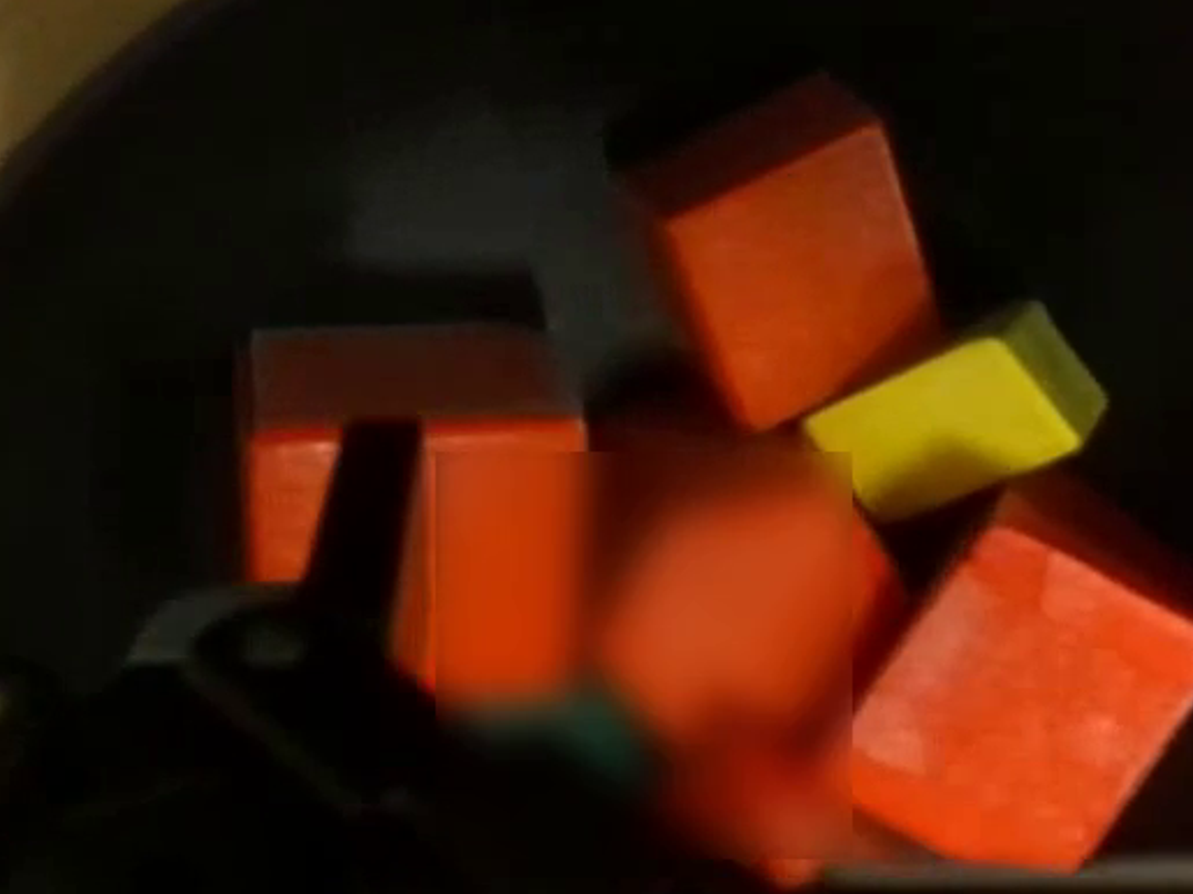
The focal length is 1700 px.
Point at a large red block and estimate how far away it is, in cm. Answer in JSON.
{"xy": [756, 598], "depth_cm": 19.9}
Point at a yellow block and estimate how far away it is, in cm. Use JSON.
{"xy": [971, 418], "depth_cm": 20.1}
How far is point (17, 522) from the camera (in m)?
0.185
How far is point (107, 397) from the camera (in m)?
0.193
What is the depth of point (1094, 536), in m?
0.206
